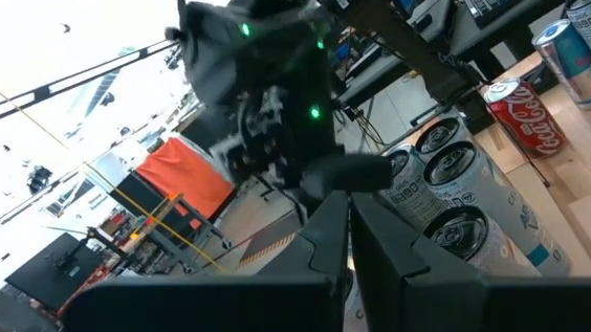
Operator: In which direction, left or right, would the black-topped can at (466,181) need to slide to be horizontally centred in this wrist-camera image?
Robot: left
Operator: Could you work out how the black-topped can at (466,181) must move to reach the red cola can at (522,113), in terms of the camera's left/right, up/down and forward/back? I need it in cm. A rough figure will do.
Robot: right by 16 centimetres / up by 8 centimetres / forward by 19 centimetres
